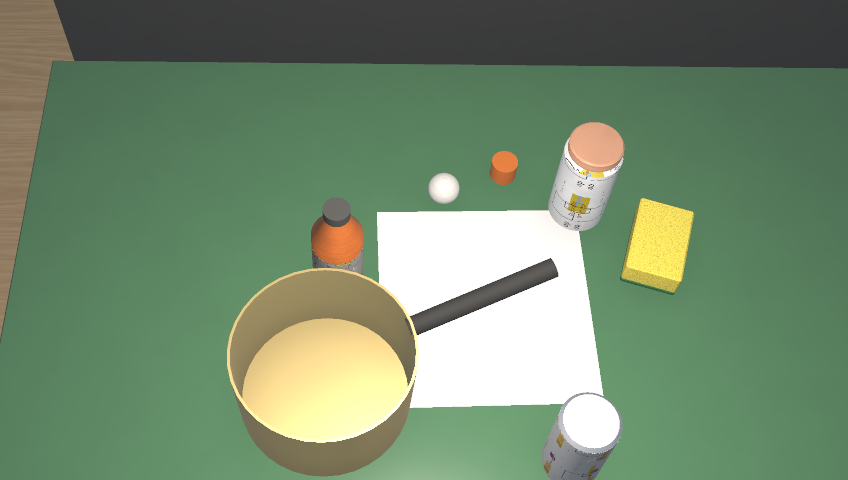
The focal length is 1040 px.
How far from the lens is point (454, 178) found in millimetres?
1311

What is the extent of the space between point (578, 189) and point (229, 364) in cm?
45.9

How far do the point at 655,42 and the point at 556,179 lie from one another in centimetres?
42.1

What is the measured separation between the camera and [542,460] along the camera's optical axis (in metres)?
1.154

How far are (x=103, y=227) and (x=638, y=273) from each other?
0.657m

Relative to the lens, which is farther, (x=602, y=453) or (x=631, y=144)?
(x=631, y=144)

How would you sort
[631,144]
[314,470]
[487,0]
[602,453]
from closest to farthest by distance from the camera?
[602,453] → [314,470] → [631,144] → [487,0]

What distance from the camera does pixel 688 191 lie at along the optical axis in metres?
1.365

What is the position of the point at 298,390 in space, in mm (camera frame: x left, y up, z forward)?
(143, -171, 1185)

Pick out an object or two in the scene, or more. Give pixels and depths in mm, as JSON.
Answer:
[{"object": "cap", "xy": [503, 167], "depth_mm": 1332}, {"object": "bottle", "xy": [337, 238], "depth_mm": 1134}]

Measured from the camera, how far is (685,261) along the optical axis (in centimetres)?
130.9

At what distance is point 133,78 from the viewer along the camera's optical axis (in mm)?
1407

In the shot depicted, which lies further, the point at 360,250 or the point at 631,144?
the point at 631,144

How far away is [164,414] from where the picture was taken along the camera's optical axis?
116.6 cm

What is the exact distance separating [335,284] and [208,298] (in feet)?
0.581

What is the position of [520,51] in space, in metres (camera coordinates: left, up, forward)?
(-0.147, 0.287, 1.586)

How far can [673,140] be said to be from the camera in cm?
140.6

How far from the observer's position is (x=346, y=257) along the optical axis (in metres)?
1.153
